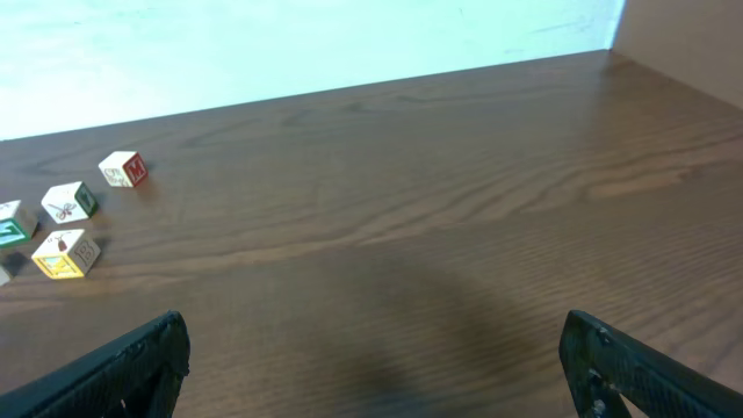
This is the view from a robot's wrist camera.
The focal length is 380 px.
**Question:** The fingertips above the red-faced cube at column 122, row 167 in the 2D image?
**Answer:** No

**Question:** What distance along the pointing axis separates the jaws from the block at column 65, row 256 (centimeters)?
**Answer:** 19.2 cm

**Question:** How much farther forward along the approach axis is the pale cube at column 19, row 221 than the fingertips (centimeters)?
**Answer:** 24.7 cm

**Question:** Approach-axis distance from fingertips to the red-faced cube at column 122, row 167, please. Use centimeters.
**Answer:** 31.5 cm

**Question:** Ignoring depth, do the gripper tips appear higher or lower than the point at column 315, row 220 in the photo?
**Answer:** Lower

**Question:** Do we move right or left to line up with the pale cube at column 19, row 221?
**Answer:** Left

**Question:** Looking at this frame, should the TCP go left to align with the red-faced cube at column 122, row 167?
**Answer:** Yes

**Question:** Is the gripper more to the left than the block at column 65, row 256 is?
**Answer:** No

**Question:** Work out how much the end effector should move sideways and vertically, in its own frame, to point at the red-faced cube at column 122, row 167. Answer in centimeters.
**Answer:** 27.0 cm left, 5.8 cm down

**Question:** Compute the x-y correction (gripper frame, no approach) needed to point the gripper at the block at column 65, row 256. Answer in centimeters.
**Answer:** 25.3 cm left, 9.4 cm down

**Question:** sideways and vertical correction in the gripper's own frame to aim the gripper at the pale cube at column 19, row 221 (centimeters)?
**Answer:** 33.7 cm left, 9.0 cm down

